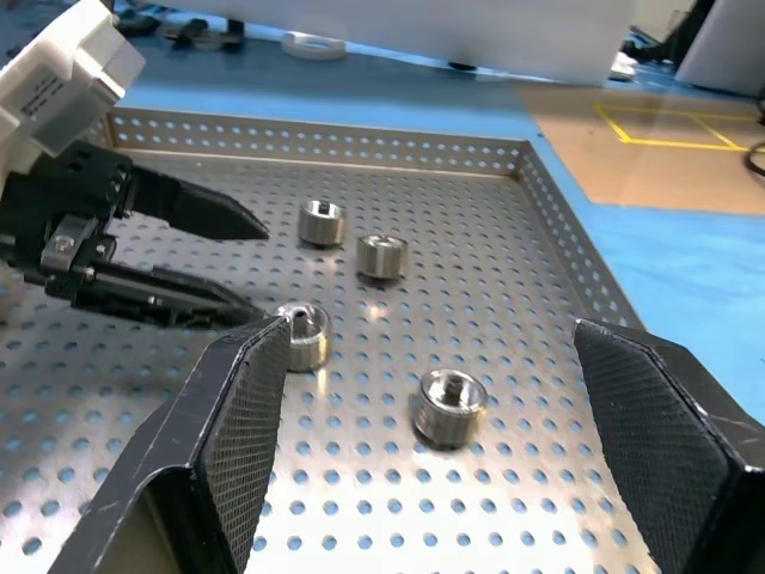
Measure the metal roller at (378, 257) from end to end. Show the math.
Actual size: about 3.4 cm
Opposite edges: (356, 257), (407, 257)
Apparent size = 407 - 356 = 51 px
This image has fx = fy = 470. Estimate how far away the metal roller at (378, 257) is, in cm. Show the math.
Depth = focal length * actual size / apparent size = 470 * 3.4 / 51 = 31.3 cm
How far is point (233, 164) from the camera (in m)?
0.431
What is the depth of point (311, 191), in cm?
40.5
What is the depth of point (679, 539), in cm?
6.6
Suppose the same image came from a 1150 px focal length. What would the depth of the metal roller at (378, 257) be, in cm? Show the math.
Depth = focal length * actual size / apparent size = 1150 * 3.4 / 51 = 76.7 cm
